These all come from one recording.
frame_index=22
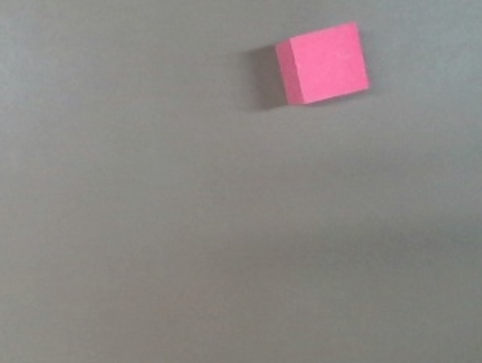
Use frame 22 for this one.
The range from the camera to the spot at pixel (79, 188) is 0.58 meters.
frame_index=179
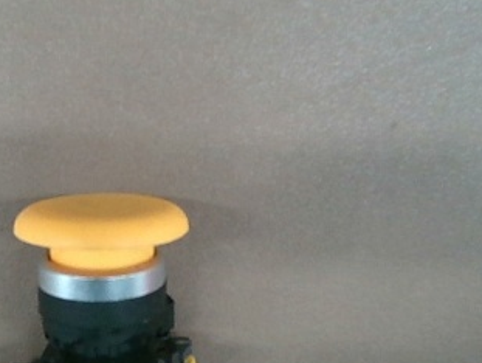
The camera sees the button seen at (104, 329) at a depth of 0.12 meters.
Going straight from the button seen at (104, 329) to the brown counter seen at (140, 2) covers 0.08 meters.
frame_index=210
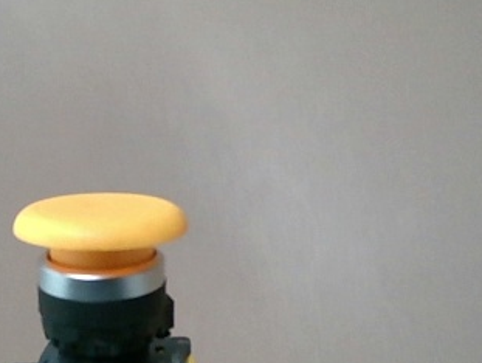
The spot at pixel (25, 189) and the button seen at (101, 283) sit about 0.28 meters from each other.
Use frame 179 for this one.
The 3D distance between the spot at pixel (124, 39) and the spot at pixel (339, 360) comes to 0.10 meters.
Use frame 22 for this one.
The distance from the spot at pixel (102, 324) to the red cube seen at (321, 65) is 0.33 meters.
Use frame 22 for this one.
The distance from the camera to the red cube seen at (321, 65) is 0.54 meters.
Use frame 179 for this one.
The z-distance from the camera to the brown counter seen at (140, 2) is 0.14 meters.
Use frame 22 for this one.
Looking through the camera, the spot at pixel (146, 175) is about 0.59 meters away.
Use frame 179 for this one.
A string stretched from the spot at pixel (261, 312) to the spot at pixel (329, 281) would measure 0.02 meters.
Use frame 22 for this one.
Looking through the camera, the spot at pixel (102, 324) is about 0.60 meters away.
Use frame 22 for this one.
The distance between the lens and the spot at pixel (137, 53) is 0.57 meters.
